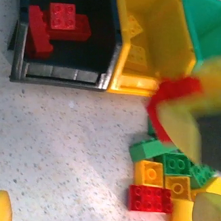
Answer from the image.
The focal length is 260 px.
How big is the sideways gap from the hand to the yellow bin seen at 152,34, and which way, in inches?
3.3 in to the right, approximately.
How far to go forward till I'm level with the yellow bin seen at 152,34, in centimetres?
38.7 cm ahead.
